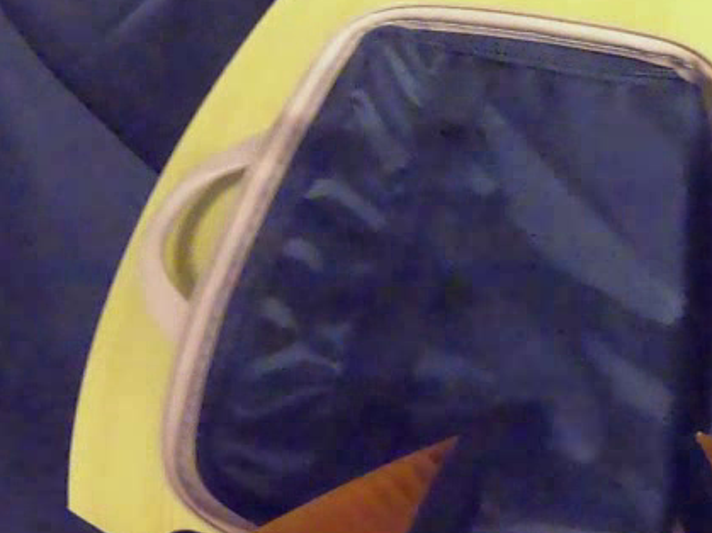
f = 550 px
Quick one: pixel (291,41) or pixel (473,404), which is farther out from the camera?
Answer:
pixel (291,41)
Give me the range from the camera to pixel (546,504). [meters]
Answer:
0.196
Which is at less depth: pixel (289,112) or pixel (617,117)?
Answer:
pixel (617,117)
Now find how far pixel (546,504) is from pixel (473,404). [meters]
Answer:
0.059
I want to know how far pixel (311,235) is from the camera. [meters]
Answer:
0.276
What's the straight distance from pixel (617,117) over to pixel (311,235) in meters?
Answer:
0.170
